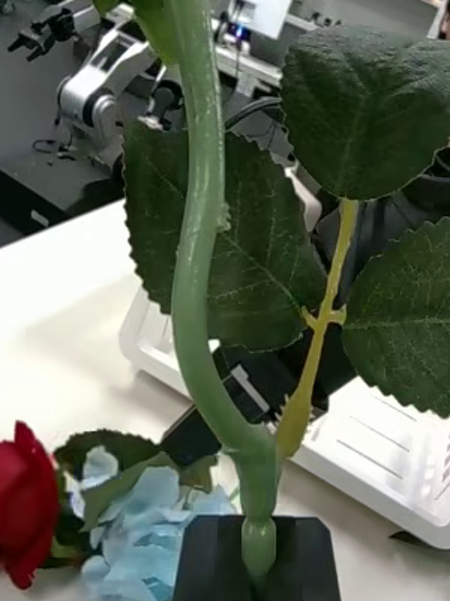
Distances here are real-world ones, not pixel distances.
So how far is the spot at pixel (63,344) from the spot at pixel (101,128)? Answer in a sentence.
distance from the spot at pixel (63,344) to the spot at pixel (101,128) is roughly 154.4 cm
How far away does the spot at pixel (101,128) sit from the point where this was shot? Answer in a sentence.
The spot at pixel (101,128) appears at a camera distance of 199.0 cm.
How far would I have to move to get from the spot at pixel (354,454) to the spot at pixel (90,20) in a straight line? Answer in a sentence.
The spot at pixel (90,20) lies at a distance from the spot at pixel (354,454) of about 191.9 cm.
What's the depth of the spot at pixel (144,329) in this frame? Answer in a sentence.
The range from the camera to the spot at pixel (144,329) is 58.8 cm.
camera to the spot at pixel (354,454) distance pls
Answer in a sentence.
The distance from the camera to the spot at pixel (354,454) comes out to 59.8 cm.
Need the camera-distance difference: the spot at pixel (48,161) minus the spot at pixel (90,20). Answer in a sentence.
The extra depth of the spot at pixel (48,161) over the spot at pixel (90,20) is 34.5 cm.
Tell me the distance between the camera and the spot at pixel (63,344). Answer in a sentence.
From the lens, the spot at pixel (63,344) is about 60.6 cm away.
